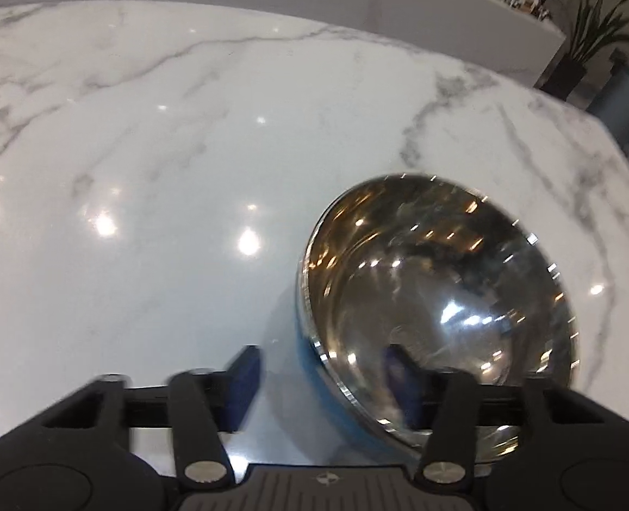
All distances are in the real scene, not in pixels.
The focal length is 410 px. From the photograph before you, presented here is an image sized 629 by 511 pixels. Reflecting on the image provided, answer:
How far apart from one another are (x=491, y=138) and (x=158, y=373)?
1.139ft

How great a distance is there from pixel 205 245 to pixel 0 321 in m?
0.122

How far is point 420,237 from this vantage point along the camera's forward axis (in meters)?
0.178

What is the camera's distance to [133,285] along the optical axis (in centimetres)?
19.3

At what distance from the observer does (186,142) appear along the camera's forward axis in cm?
25.3

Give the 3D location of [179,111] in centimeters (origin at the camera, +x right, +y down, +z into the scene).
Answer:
(-9.7, -10.3, 26.7)

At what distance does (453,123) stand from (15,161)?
0.361 meters

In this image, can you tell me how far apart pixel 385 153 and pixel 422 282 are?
150 mm

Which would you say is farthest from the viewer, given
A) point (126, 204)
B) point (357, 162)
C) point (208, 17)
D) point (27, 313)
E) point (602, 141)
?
point (602, 141)

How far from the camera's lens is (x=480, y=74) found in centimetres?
43.6

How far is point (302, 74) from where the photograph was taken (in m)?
0.328

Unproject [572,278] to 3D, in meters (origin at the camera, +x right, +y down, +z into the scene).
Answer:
(0.210, 0.018, 0.283)

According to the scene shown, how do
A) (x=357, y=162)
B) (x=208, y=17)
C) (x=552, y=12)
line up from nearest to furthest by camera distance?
(x=357, y=162)
(x=208, y=17)
(x=552, y=12)

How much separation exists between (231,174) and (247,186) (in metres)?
0.014

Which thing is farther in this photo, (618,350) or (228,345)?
(618,350)

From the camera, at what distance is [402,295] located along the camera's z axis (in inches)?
6.84

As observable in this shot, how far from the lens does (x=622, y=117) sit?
126.2cm

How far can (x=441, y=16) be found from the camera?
117.8 cm

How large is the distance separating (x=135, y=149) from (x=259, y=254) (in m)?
0.111

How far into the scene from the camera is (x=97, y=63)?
27.9cm

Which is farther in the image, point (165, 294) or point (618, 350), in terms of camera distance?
point (618, 350)

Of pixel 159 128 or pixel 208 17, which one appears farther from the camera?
pixel 208 17

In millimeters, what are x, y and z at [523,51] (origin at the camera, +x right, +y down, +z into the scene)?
(791, -783, 1259)
